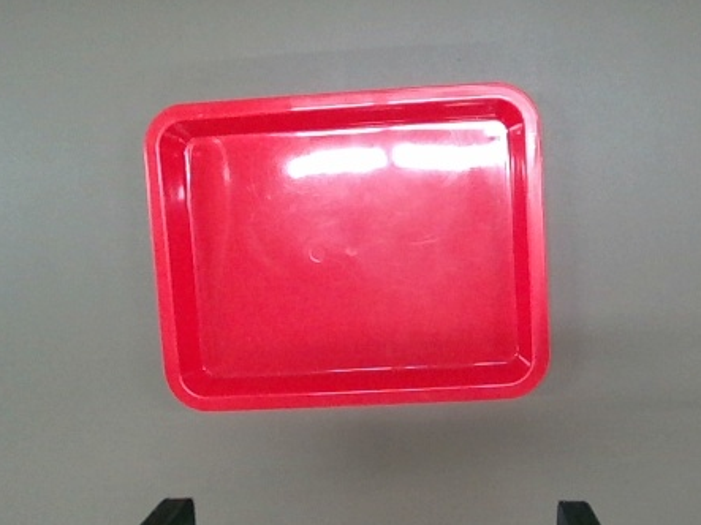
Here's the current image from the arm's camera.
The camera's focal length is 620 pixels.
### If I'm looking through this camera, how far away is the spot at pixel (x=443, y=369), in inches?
21.3 in

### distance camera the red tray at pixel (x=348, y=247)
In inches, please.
21.6 in

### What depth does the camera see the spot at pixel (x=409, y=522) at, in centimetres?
55.6 cm

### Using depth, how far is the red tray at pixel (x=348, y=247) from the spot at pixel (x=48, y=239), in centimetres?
27.6 cm

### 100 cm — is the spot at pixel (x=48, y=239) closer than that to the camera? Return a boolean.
True

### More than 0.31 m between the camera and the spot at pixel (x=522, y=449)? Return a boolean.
True

